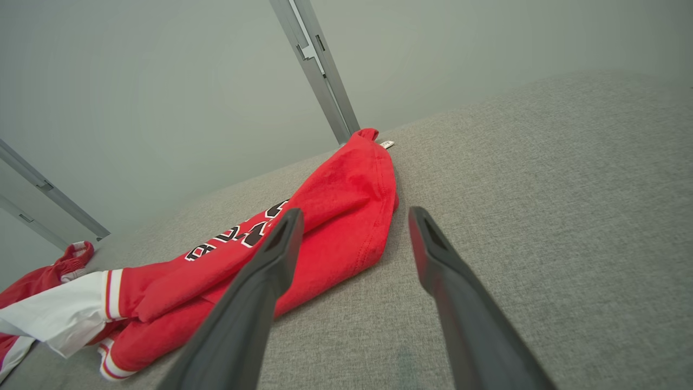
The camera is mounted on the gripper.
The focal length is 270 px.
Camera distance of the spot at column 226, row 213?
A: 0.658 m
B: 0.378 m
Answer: B
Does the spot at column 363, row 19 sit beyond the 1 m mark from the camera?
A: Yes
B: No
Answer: B
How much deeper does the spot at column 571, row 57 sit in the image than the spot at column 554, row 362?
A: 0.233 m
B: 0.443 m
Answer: B
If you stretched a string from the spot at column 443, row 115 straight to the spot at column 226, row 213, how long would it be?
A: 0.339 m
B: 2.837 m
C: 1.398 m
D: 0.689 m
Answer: A
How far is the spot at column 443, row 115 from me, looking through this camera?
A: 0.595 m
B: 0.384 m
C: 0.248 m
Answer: B
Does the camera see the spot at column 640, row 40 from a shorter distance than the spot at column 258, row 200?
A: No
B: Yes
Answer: A
